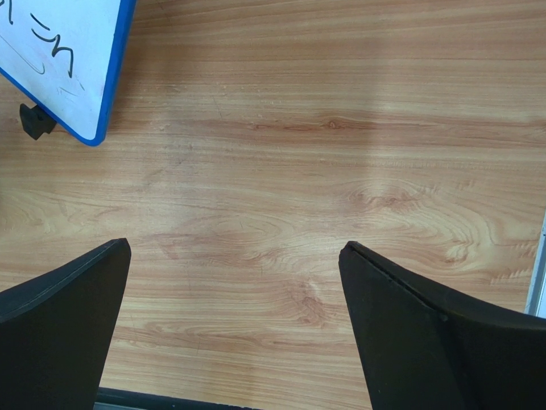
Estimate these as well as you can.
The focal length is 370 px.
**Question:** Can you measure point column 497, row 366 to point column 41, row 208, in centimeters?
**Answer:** 35 cm

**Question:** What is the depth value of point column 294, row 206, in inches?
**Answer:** 11 in

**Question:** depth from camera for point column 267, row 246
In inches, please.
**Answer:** 12 in

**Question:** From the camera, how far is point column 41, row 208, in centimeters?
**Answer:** 31 cm

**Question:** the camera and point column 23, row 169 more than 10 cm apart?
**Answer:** Yes

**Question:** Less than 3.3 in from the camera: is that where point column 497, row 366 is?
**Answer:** Yes

